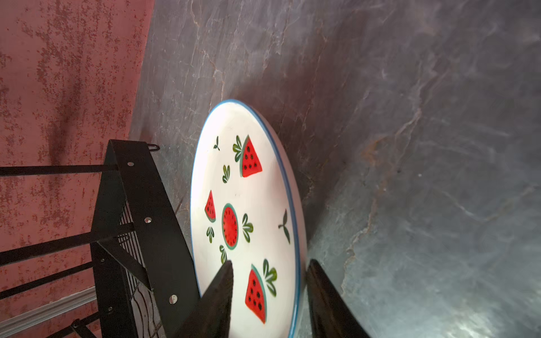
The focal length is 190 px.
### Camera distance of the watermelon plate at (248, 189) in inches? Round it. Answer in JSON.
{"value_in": 7}

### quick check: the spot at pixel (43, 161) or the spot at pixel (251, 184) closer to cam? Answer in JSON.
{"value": "spot at pixel (251, 184)"}

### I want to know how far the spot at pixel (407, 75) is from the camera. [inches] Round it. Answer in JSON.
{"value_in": 5}

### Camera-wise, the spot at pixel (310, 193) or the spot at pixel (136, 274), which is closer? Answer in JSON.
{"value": "spot at pixel (310, 193)"}

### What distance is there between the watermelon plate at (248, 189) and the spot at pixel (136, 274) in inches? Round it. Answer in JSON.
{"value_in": 6}

